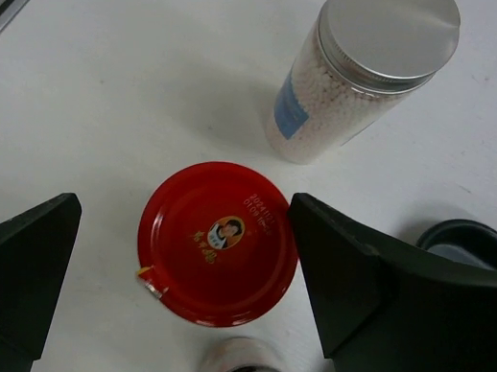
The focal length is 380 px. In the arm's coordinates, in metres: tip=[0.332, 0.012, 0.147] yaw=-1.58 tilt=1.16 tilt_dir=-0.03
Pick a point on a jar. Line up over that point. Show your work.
Jar: at (385, 33)
Spot straight below the gripper: (183, 202)
Gap right in the picture ≈ 0.083 m
Gap up in the picture ≈ 0.068 m
Picture right, in the arm's axes = (cos(yaw), sin(yaw)) = (cos(-1.58), sin(-1.58)) = (-0.009, -1.000)
Picture up, in the arm's axes = (-sin(yaw), cos(yaw)) = (1.000, -0.009)
Move = gap right · picture right + gap up · picture up = 0.083 · (-0.009, -1.000) + 0.068 · (1.000, -0.009) = (0.067, -0.084) m
Goal = tip + move = (0.332, 0.012) + (0.067, -0.084) = (0.399, -0.072) m
Distance to move = √(0.067² + (-0.084)²) = 0.107 m
Lined up already (within 0.02 m)? 0.107 ≥ 0.02, so no
